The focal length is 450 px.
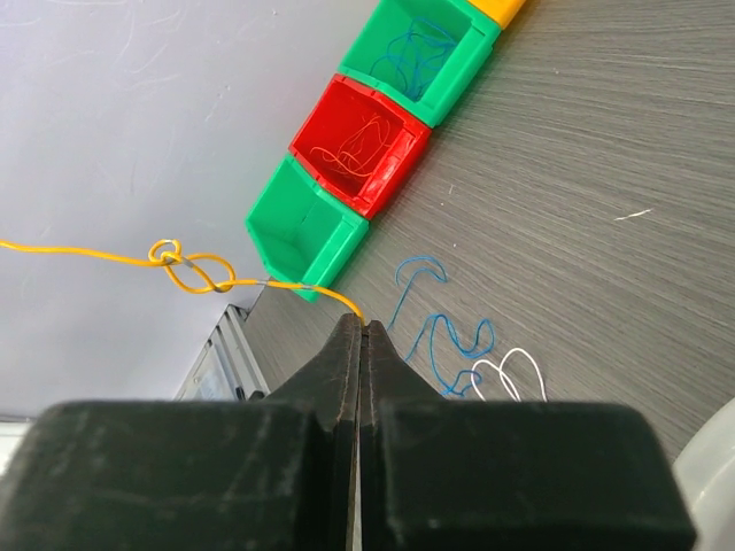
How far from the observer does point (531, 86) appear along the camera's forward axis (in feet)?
1.427

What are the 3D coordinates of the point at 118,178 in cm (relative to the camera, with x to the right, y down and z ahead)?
(-34.0, -13.1, 60.5)

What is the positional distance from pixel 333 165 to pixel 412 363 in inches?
11.86

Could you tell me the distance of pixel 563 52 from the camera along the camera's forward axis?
16.53 inches

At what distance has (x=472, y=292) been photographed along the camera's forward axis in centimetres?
40.3

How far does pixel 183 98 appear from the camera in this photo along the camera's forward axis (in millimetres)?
596

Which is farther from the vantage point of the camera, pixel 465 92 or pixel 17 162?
pixel 17 162

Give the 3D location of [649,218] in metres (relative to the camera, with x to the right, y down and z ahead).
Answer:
(0.196, -0.039, 0.312)

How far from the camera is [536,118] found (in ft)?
1.368

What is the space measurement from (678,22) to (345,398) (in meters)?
0.421

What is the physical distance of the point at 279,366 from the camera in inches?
23.30

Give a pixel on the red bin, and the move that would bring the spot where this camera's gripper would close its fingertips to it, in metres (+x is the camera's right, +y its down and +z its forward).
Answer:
(362,142), offset (-0.007, -0.198, 0.463)

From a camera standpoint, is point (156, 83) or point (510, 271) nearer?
point (510, 271)

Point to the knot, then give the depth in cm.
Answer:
(190, 270), 71.1 cm

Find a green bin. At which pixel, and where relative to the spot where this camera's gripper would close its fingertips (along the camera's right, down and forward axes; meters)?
(431, 51), offset (0.082, -0.302, 0.418)

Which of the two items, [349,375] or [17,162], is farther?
[17,162]

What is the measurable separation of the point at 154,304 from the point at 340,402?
714 millimetres

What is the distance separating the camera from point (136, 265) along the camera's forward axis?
66.8cm

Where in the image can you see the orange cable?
(287, 284)

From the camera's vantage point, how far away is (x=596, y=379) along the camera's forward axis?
0.302 m

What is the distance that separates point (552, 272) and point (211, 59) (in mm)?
510
